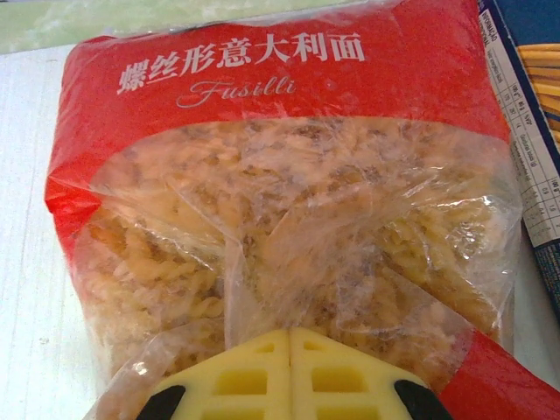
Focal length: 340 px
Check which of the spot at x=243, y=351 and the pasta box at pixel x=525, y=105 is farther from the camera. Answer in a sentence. Of the pair the spot at x=243, y=351 and the pasta box at pixel x=525, y=105, the one farther out is the pasta box at pixel x=525, y=105.
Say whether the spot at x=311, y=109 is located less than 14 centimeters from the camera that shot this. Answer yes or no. Yes
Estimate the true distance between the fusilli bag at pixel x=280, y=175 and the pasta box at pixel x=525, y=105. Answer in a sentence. As the crow flies, the fusilli bag at pixel x=280, y=175 to the pasta box at pixel x=525, y=105 is 9.9 centimeters.
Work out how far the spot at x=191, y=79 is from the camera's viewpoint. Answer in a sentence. Seen from the camera, the spot at x=191, y=79 lies at a depth of 11.0 centimeters.
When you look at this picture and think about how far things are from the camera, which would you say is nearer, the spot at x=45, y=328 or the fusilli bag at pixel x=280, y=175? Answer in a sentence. Of the spot at x=45, y=328 and the fusilli bag at pixel x=280, y=175, the camera is closer to the fusilli bag at pixel x=280, y=175.
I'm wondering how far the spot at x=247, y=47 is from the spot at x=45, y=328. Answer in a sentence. A string stretched from the spot at x=45, y=328 to the spot at x=247, y=47 would measure 13.8 centimeters.
